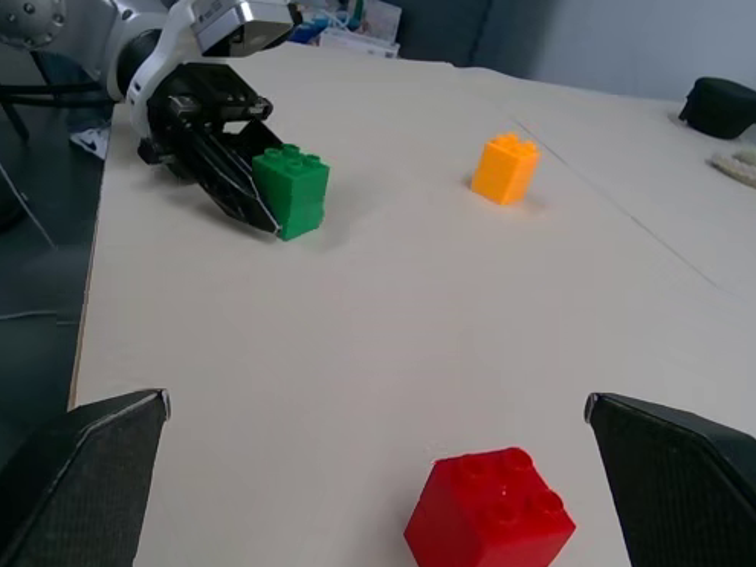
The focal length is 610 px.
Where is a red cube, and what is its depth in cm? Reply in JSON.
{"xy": [487, 528], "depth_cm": 15.9}
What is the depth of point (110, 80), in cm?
36.6
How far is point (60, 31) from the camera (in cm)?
35.0
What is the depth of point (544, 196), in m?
0.470
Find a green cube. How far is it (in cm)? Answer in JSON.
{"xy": [290, 176], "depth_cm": 31.3}
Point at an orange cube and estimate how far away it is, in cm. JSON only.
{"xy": [507, 164], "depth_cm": 42.0}
